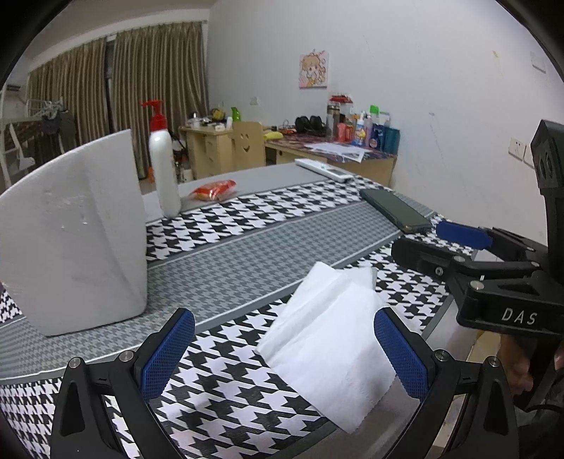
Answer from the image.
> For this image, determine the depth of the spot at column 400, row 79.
77.8 cm
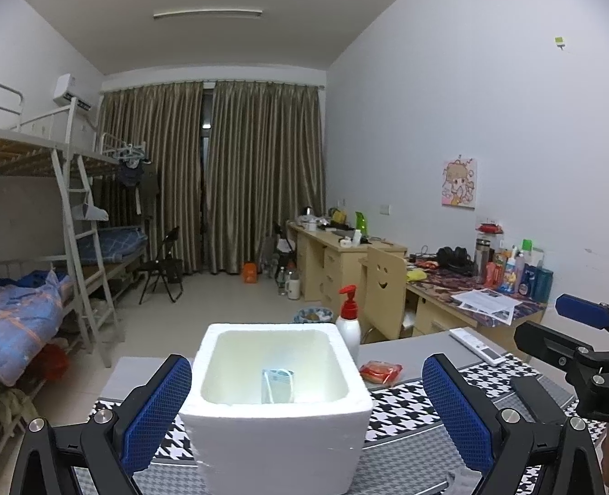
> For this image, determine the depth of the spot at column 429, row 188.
180.8 cm
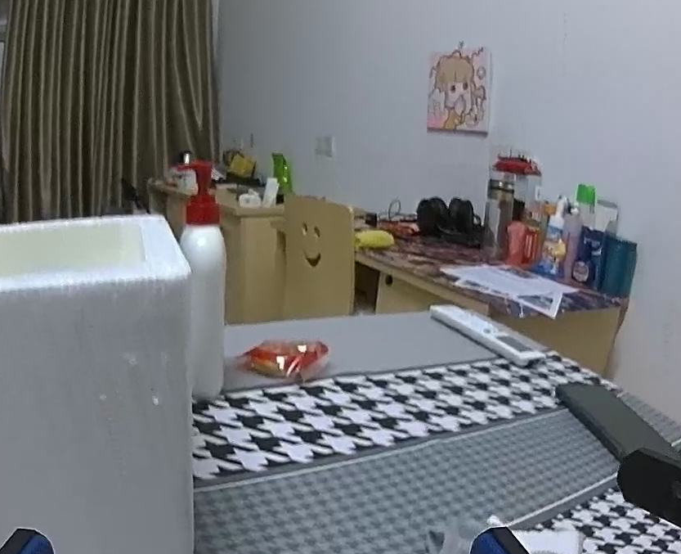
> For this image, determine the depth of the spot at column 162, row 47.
344.1 cm
